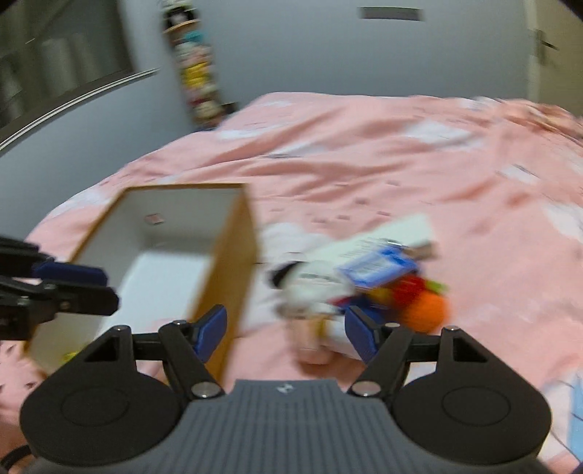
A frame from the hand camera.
depth of the white plush dog at (x=309, y=288)
[a] 18.9 centimetres [b] 28.3 centimetres [c] 12.6 centimetres [d] 42.5 centimetres
Answer: [b]
So how far away from us is the orange ball toy at (x=426, y=310) in this picture?
[a] 21.1 centimetres [b] 120.9 centimetres [c] 37.7 centimetres [d] 67.5 centimetres
Answer: [a]
Tell me if the blue card at (x=378, y=268) is nearer to the camera than 10 centimetres.
[a] No [b] Yes
Answer: [a]
I'd like to know which is nearer the camera: the spot at (x=358, y=218) or the spot at (x=181, y=77).
[a] the spot at (x=181, y=77) [b] the spot at (x=358, y=218)
Answer: [b]
Am I right that the spot at (x=196, y=369) is closer to the camera than the spot at (x=283, y=458), or not?
[a] Yes [b] No
Answer: [b]
